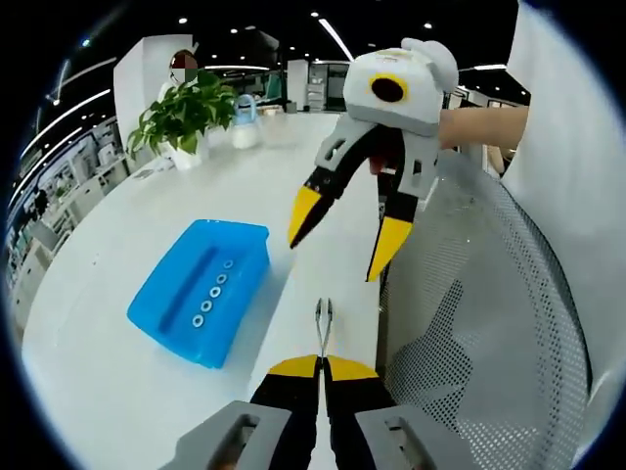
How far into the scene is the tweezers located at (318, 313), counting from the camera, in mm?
218 mm
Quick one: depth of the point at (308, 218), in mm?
158 mm
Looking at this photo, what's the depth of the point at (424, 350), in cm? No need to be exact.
19 cm
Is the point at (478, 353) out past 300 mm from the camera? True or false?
False
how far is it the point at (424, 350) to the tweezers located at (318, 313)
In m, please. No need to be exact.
0.12 m
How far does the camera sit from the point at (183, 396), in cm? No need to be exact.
14 cm
